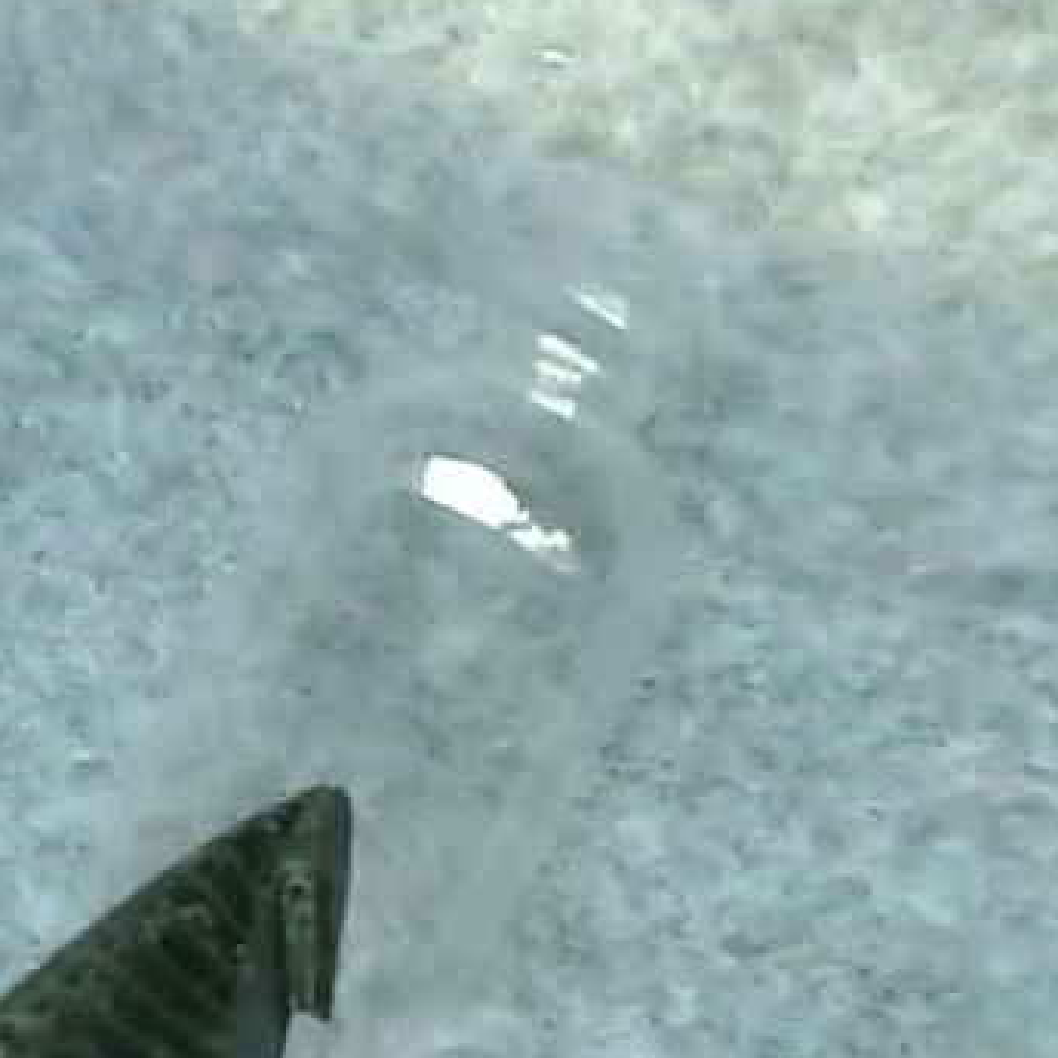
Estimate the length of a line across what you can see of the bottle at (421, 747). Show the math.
Real span ≈ 4.7 cm
Endpoints: (217, 649), (566, 817)
Span in pixels = √((566 - 217)² + (817 - 649)²) = 387 px
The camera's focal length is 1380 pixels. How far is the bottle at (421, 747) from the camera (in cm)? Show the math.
Distance from the camera = focal length · real span / span in pixels = 1380 · 4.7 / 387 = 16.8 cm
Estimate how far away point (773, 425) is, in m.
0.151
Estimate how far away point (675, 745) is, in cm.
15.5
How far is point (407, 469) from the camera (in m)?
0.161
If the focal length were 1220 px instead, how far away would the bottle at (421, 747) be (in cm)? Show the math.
Distance from the camera = focal length · real span / span in pixels = 1220 · 4.7 / 387 = 14.8 cm
